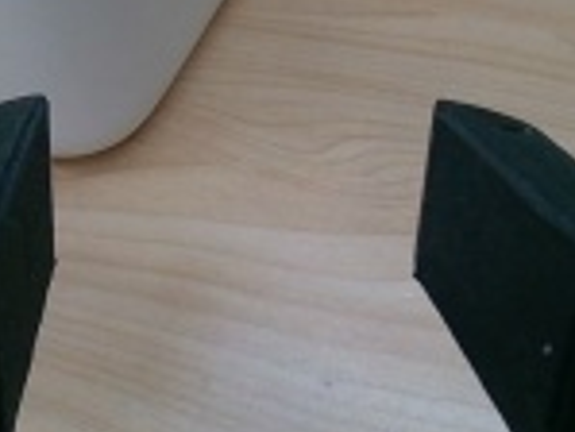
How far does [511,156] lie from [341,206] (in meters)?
0.178

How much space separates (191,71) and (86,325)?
108 mm

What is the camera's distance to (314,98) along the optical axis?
0.296 meters

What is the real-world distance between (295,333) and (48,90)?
3.99 inches

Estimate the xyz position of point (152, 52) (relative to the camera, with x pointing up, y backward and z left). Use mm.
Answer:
(52, -258, 43)

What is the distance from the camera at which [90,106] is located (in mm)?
252

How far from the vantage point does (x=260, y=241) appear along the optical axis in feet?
0.858

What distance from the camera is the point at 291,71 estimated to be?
30.4 centimetres

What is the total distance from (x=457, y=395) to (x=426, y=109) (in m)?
0.102

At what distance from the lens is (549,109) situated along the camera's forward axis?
0.291m

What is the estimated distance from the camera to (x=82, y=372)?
0.236 m

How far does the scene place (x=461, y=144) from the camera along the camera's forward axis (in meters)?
0.096

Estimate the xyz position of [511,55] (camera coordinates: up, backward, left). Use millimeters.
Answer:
(57, -306, -78)

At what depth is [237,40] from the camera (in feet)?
1.030

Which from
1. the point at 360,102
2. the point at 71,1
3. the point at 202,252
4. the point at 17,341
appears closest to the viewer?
the point at 17,341

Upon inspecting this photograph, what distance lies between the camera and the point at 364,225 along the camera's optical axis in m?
0.264

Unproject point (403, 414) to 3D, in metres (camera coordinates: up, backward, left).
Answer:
(-0.051, -0.230, -0.029)

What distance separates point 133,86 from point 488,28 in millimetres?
137

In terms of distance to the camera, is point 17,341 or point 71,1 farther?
point 71,1

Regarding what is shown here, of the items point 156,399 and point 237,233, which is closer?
point 156,399

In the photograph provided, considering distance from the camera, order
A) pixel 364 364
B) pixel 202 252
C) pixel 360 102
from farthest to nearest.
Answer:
pixel 360 102 > pixel 202 252 > pixel 364 364

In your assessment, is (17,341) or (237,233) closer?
(17,341)

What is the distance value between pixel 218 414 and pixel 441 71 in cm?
14.7
